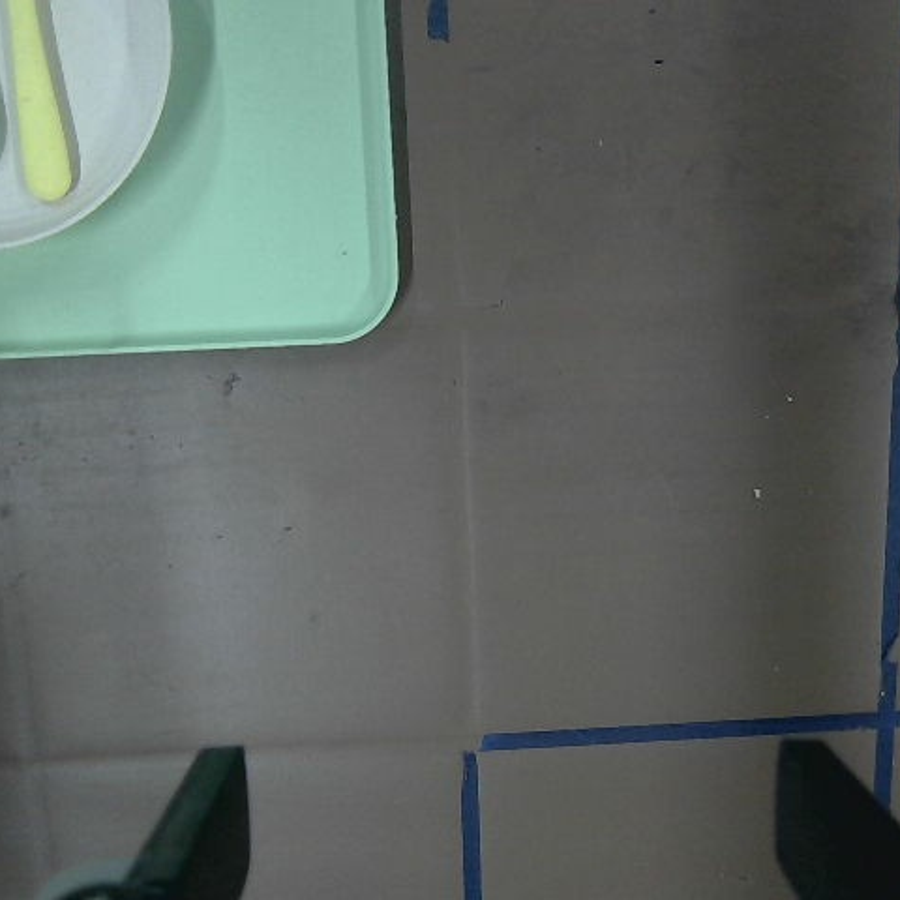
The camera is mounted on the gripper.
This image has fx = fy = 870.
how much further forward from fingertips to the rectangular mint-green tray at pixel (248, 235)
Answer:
29.1 centimetres
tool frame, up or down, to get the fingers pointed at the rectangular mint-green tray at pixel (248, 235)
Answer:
Up
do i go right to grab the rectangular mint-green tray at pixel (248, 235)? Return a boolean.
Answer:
False
